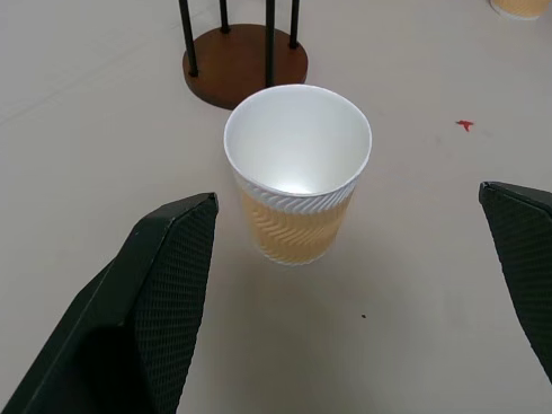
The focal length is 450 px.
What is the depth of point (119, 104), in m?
0.333
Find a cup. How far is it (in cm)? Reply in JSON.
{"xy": [297, 140], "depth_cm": 23.4}
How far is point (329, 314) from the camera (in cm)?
24.1
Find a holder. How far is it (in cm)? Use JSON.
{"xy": [245, 59], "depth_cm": 35.1}
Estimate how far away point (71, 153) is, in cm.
30.2
